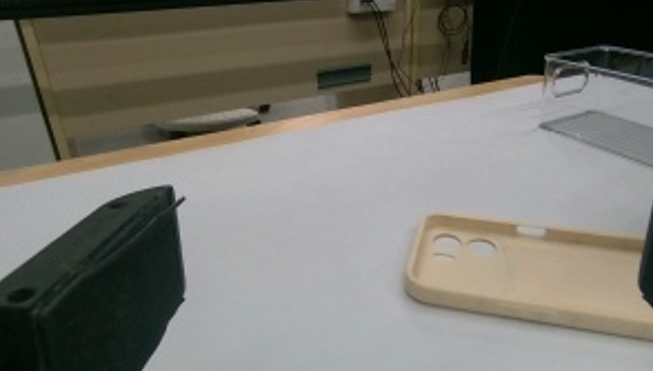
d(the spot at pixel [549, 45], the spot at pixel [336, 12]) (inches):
27.3
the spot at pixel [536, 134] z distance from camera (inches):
18.6
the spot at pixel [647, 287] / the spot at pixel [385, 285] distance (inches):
7.4
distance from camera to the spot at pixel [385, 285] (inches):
10.7
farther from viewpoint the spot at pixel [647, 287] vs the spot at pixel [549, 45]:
spot at pixel [549, 45]
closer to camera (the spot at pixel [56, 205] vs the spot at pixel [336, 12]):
spot at pixel [56, 205]
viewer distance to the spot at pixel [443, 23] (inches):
69.3
